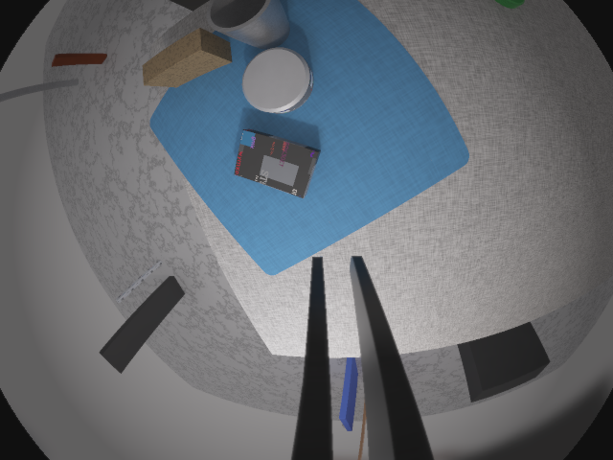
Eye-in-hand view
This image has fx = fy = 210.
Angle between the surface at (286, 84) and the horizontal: 0°
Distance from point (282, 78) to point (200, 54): 0.107m
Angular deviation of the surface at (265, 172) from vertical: 90°
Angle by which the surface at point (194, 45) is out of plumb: 90°
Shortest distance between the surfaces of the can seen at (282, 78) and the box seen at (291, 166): 0.030m
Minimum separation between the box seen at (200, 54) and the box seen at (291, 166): 0.108m
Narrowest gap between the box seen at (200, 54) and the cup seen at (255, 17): 0.025m
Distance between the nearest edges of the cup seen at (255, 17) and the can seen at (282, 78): 0.009m
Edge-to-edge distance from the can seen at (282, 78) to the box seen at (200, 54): 0.044m
